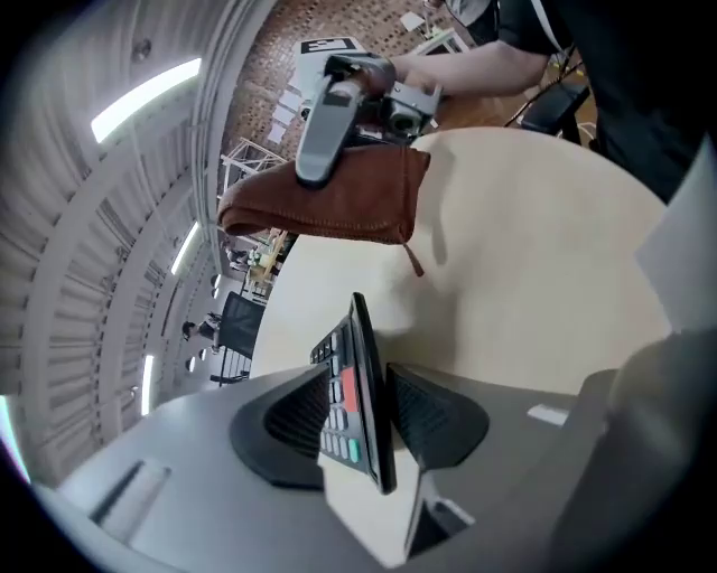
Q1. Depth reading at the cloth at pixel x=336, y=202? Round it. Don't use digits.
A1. Twelve centimetres

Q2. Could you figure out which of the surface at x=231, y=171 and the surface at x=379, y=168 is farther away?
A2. The surface at x=231, y=171

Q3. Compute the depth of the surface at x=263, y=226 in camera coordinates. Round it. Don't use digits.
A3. Eleven centimetres

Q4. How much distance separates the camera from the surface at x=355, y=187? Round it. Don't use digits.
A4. Twelve centimetres

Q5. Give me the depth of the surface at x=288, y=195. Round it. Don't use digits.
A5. Eleven centimetres

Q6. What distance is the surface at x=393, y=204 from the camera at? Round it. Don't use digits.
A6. Twelve centimetres

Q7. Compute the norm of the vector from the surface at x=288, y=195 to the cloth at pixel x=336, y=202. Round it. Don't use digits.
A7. Four centimetres

